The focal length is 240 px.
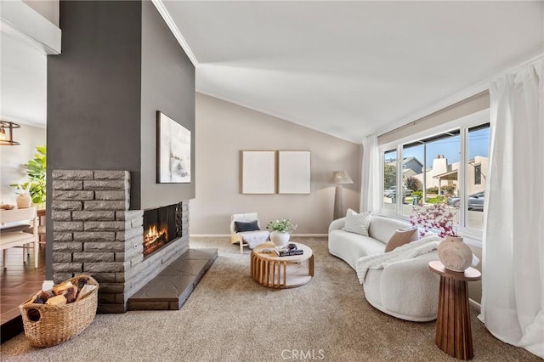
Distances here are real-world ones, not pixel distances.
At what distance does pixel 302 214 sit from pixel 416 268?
337 cm

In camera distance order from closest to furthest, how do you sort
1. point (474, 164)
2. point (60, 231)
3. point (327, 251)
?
point (60, 231) → point (474, 164) → point (327, 251)

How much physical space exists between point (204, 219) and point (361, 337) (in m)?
4.18

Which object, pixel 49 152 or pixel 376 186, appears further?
pixel 376 186

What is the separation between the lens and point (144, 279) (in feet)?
8.54

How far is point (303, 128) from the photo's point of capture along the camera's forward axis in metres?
5.49

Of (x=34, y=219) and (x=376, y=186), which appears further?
(x=376, y=186)

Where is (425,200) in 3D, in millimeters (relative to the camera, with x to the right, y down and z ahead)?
(2334, 291, 3674)

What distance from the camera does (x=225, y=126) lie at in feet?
17.8

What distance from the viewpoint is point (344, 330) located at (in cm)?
204

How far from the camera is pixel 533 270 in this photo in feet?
5.96

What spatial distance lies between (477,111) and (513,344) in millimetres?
2179

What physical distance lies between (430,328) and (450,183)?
1892 mm

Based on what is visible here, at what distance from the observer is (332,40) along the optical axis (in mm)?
2447

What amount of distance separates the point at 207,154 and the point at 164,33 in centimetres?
288

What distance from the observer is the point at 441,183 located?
3301mm

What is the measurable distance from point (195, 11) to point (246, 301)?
311 cm

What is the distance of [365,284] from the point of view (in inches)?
101

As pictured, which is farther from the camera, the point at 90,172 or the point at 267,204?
the point at 267,204

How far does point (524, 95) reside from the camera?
1912 mm

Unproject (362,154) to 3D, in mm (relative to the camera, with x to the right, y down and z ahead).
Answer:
(2056, -608, 5484)

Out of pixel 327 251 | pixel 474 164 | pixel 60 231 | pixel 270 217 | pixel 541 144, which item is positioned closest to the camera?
pixel 541 144

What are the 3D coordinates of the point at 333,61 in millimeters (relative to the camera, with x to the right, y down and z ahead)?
(723, -1401, 2832)
